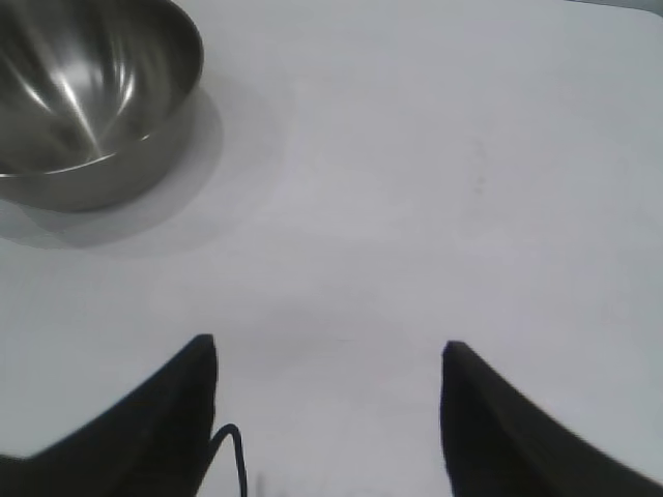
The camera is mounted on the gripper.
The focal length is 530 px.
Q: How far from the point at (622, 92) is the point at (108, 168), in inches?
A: 17.6 in
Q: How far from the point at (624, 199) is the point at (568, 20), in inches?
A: 9.3 in
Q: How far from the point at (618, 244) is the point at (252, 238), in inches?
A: 10.8 in
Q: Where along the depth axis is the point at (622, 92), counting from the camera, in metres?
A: 0.495 m
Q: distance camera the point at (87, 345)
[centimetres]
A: 34.9 cm
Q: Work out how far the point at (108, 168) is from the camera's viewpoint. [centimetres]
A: 35.4 cm
